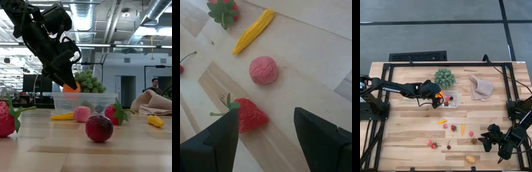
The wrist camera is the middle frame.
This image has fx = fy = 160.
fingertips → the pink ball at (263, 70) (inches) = 1.9
